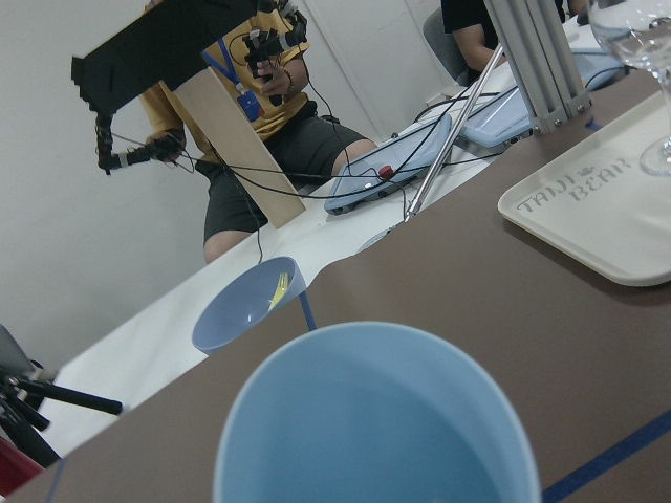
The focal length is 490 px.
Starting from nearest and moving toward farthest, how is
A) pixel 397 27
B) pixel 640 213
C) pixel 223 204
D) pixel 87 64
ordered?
1. pixel 640 213
2. pixel 87 64
3. pixel 223 204
4. pixel 397 27

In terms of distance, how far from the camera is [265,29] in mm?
1218

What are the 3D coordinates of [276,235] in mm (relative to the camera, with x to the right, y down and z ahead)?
(-145, -46, 1183)

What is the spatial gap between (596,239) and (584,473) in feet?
0.682

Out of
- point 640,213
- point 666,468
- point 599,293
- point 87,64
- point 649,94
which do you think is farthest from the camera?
point 87,64

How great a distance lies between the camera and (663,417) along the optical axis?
271mm

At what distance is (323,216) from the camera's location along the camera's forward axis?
3.636 feet

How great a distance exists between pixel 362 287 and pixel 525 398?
26.0 cm

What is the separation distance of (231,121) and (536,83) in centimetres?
72.6

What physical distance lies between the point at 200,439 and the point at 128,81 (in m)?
0.828

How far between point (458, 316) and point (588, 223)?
141 mm

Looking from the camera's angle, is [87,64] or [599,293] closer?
[599,293]

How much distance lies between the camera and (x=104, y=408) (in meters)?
0.891

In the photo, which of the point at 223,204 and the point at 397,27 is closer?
the point at 223,204

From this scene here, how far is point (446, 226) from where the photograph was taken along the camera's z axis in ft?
1.850

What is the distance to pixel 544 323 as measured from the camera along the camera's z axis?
0.372 m

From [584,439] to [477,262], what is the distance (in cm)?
21.8

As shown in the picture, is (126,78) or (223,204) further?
(223,204)

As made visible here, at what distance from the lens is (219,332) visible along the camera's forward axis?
776 mm

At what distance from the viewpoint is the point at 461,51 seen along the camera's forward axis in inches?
66.80

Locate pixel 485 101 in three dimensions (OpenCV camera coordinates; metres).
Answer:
(0.330, -0.337, 1.073)

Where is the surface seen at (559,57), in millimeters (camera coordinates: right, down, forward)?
(257, -227, 560)

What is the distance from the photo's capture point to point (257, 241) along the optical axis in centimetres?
122.9
